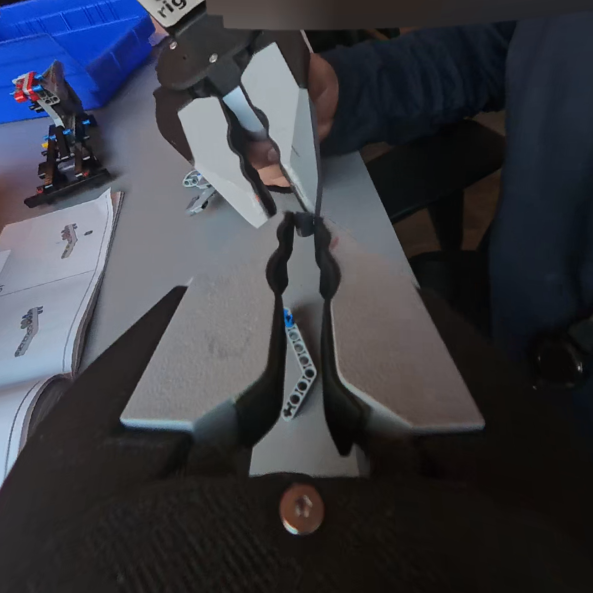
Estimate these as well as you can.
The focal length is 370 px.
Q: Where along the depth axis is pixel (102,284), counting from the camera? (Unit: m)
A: 0.302 meters
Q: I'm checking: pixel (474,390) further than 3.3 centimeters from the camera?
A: yes
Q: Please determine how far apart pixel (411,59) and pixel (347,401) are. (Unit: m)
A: 0.345 meters
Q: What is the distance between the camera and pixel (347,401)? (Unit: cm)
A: 7.2 centimeters
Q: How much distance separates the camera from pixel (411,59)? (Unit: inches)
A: 12.1 inches
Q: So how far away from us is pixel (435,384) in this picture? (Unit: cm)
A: 7.3 centimeters
